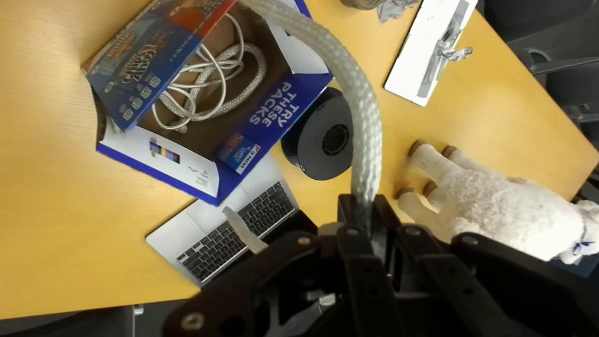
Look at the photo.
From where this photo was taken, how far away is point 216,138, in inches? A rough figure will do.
20
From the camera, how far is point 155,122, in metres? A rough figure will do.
0.56
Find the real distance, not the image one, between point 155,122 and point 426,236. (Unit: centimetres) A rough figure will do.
53
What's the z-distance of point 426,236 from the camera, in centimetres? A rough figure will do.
12
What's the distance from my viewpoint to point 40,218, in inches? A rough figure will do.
21
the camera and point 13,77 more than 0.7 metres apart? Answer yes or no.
no
